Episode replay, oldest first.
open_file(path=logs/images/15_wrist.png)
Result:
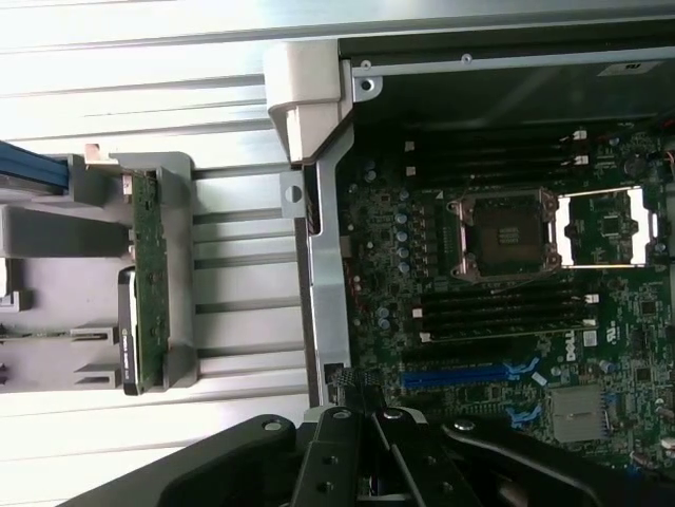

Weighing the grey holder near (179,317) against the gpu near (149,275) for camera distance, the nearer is the gpu.
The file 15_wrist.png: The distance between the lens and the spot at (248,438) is 9 centimeters.
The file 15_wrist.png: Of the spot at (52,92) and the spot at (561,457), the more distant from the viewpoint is the spot at (52,92).
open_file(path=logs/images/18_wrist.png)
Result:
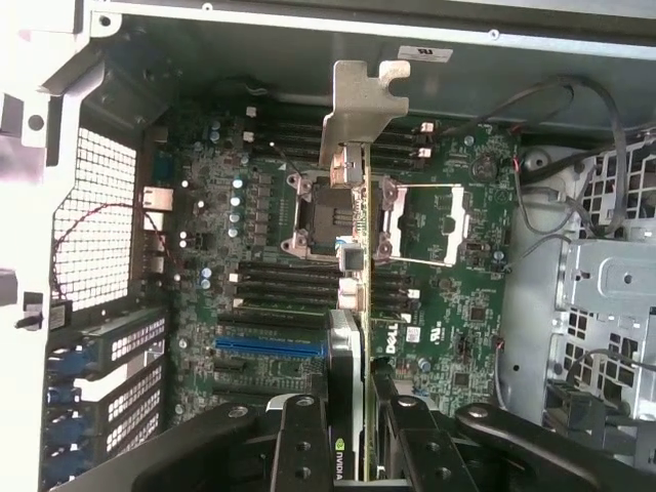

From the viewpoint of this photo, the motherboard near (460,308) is 35 centimeters away.
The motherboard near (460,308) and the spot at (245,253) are 19 centimeters apart.
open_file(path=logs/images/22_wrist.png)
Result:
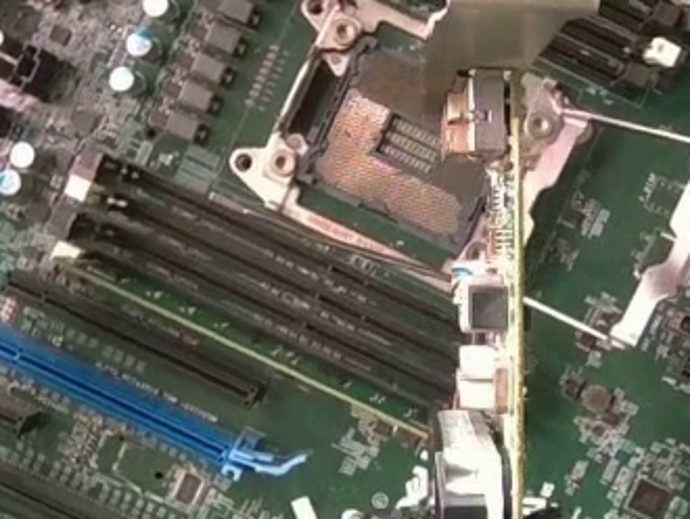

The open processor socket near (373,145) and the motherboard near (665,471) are 15 centimeters apart.
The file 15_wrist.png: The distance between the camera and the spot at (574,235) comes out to 35 centimeters.
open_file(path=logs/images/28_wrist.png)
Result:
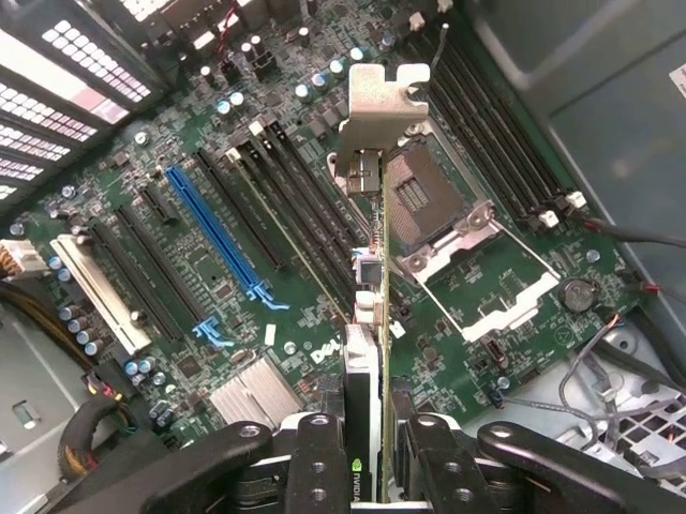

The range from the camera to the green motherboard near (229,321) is 27 centimeters.
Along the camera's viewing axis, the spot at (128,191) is 27 centimeters out.
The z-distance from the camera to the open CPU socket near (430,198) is 27 centimeters.
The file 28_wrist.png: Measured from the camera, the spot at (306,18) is 27 centimeters away.
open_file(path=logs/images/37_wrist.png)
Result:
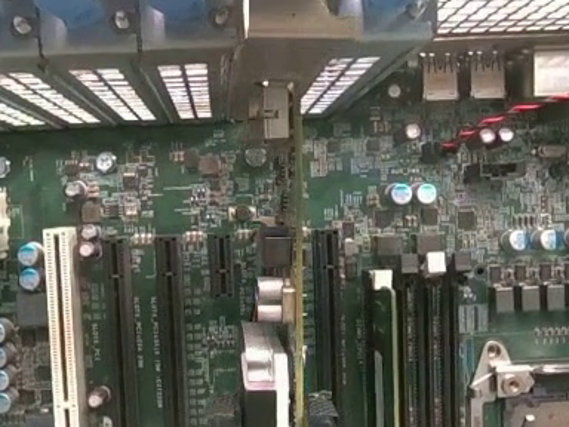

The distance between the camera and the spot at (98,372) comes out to 22 centimeters.
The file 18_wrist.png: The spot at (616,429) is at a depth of 28 centimeters.
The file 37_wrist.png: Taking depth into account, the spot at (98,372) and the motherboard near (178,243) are 6 centimeters apart.
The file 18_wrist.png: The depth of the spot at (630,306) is 27 centimeters.
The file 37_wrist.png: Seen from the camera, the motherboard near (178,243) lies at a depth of 22 centimeters.
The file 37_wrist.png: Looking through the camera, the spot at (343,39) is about 12 centimeters away.
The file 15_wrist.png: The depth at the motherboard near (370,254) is 35 centimeters.
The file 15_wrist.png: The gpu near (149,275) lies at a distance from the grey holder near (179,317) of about 7 centimeters.
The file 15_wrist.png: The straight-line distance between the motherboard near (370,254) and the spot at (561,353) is 19 centimeters.
